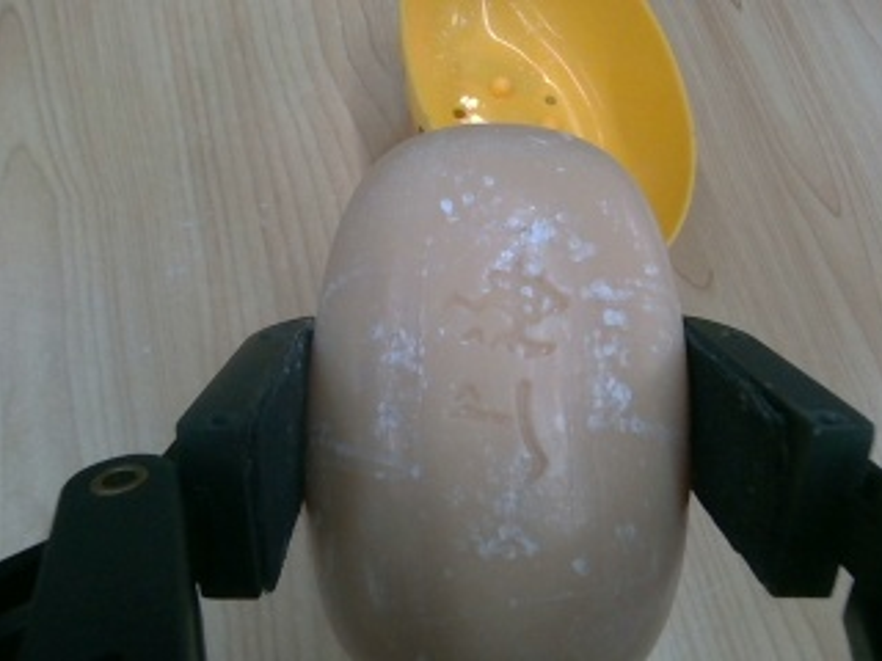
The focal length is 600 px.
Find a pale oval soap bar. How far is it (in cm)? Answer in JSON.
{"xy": [497, 488], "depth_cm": 6.7}
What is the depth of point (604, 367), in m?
0.071
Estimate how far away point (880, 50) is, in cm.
25.3
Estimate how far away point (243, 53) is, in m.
0.220
